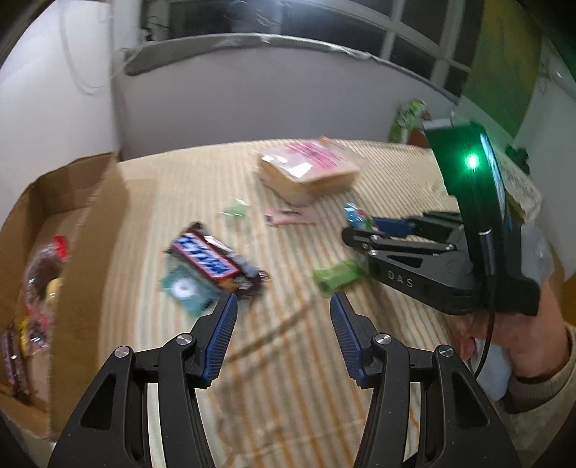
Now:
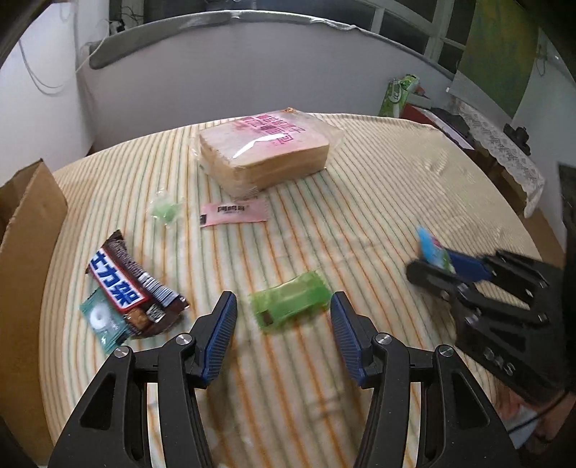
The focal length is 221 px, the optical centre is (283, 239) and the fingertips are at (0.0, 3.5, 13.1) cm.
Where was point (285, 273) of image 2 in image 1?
[333, 258]
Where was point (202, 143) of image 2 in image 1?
[264, 160]
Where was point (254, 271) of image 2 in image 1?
[311, 255]
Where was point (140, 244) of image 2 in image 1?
[216, 234]
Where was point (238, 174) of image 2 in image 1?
[298, 187]
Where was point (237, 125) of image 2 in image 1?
[290, 150]
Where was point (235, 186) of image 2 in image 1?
[294, 196]
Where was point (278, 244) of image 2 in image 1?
[325, 239]
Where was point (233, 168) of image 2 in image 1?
[296, 183]
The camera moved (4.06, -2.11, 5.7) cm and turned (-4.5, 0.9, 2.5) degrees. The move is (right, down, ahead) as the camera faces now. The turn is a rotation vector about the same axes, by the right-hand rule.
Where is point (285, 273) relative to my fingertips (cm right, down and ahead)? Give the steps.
In image 1: (333, 258)
Lens distortion: small
Corrected for the turn = (333, 258) rotated by (4.5, -0.9, -2.5) degrees = (330, 238)
Shift in x = 330 - 285 = 45 px
Pixels from centre = 330 - 283 = 47 px
Depth = (focal length * move right - pixels from centre * move ahead) / shift = (221 * 4.06 - 47 * 5.7) / 45 = (897.26 - 267.9) / 45 = 629.36 / 45 = 14.0 cm
Right of the camera = (x - centre x) * depth / focal length = (285 - 283) * 14.0 / 221 = 0.1 cm
Down from the camera = (y - centre y) * depth / focal length = (273 - 239) * 14.0 / 221 = 2.2 cm
Offset = (right, down, depth) - fingertips = (0.1, 2.2, 14.0) - (0.0, 3.5, 13.1) = (0.1, -1.3, 0.9) cm
Would the fingertips close on that exact spot? maybe
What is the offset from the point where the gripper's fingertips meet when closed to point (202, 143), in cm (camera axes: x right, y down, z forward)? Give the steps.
In image 1: (264, 160)
Lens distortion: too large to triangulate
Depth by eye ~ 17.0 cm
Right of the camera ~ -7.0 cm
Down from the camera ~ -8.3 cm
Offset = (right, down, depth) - fingertips = (-7.0, -8.3, 17.0) - (0.0, 3.5, 13.1) = (-7.0, -11.8, 3.9) cm
Would the fingertips close on that exact spot? no
